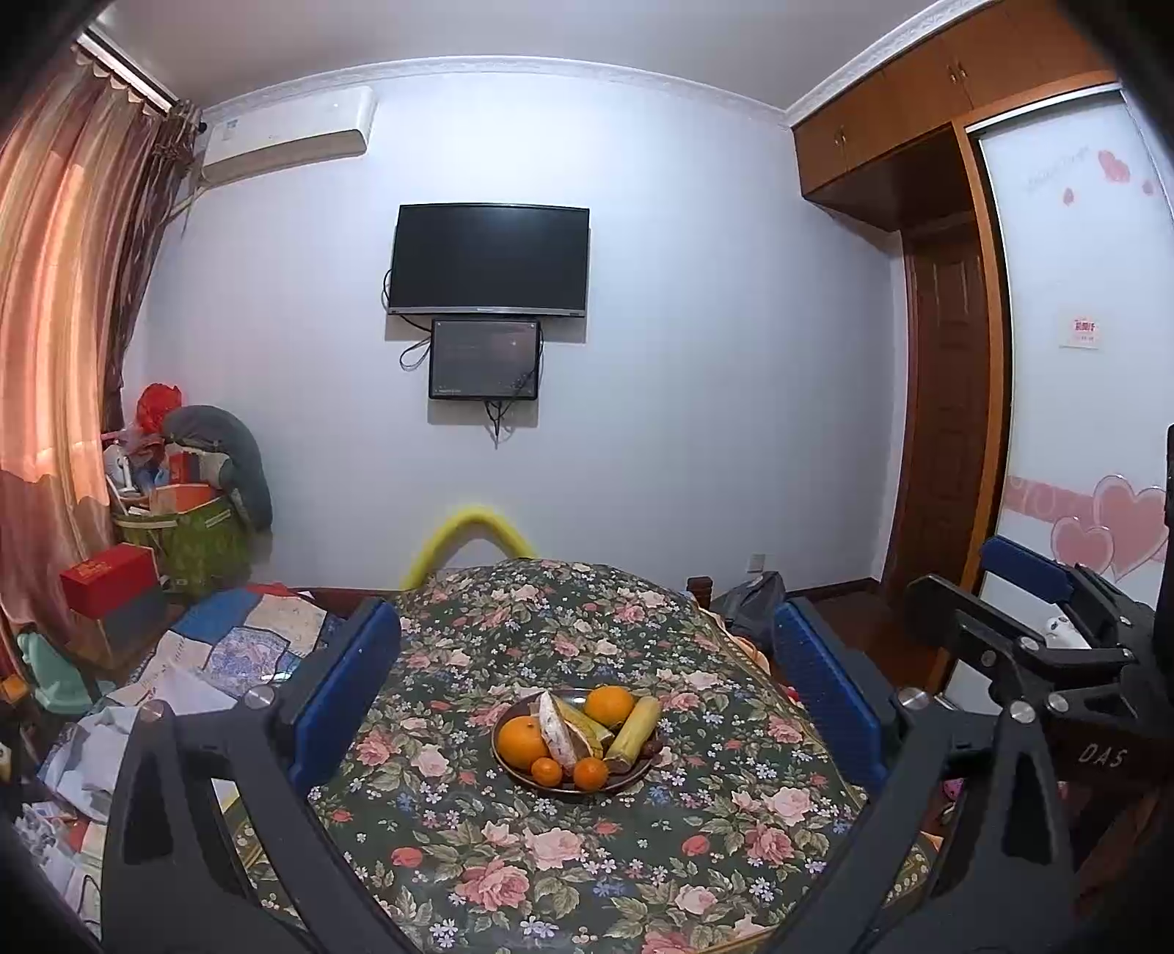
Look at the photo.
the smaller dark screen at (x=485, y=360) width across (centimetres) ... 40.2
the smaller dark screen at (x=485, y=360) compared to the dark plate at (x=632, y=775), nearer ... dark plate
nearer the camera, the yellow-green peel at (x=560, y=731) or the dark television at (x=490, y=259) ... yellow-green peel
